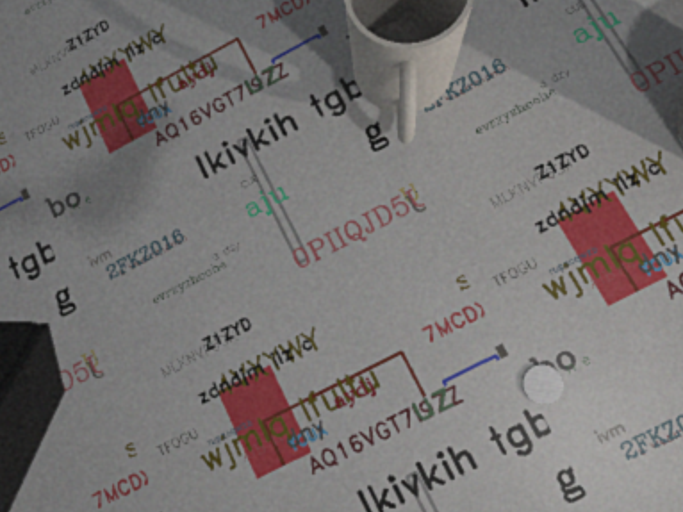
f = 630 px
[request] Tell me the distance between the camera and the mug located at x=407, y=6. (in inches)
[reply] The depth is 16.9 inches.
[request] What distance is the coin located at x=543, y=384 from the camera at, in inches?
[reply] 16.7 inches.
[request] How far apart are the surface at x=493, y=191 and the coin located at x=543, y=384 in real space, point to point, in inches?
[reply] I get 5.1 inches.
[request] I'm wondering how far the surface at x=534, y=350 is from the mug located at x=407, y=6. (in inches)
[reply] The distance is about 9.7 inches.
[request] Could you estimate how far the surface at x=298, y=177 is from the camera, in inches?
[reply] That's 17.7 inches.
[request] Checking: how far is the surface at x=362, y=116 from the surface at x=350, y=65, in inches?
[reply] Around 1.6 inches.
